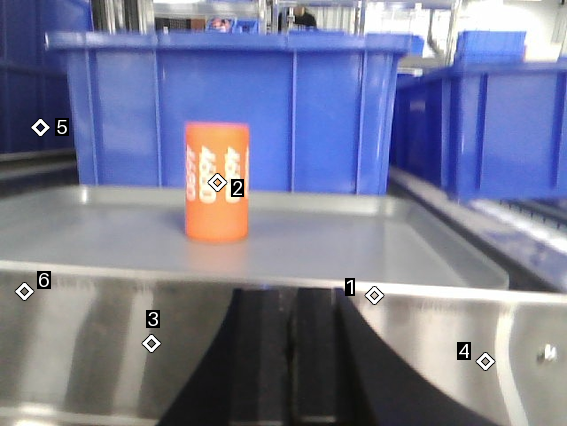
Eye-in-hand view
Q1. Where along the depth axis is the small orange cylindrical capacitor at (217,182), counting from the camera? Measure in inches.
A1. 11.8 in

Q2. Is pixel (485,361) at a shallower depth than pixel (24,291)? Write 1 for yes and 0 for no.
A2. 1

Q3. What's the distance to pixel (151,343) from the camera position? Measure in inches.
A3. 7.6 in

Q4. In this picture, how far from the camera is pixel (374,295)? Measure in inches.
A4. 6.5 in

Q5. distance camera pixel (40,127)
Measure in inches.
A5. 31.8 in

